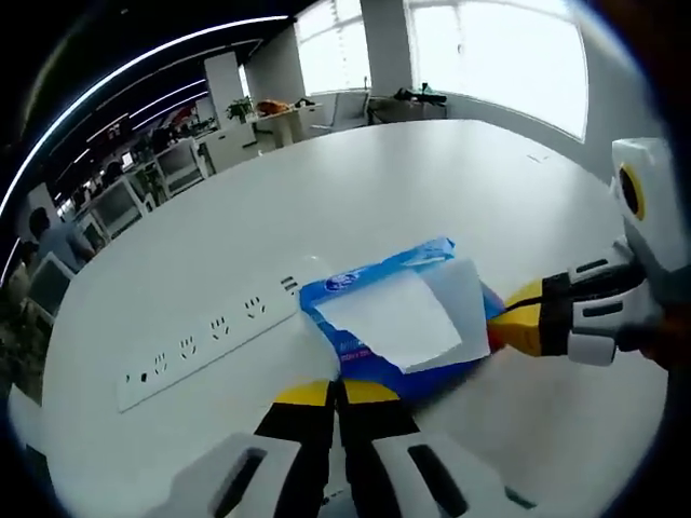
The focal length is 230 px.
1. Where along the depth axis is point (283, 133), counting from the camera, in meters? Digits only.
2.594
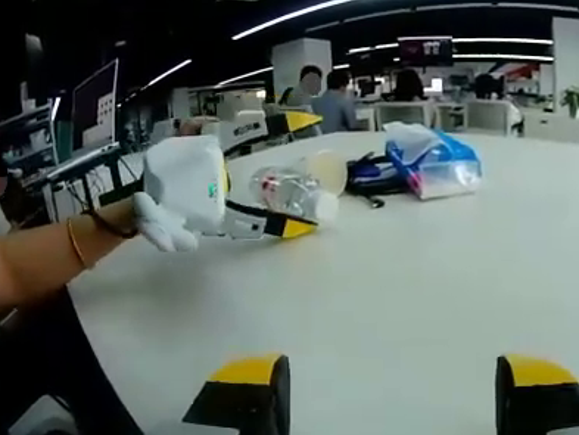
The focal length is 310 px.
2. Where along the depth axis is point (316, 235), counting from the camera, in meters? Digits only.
0.351
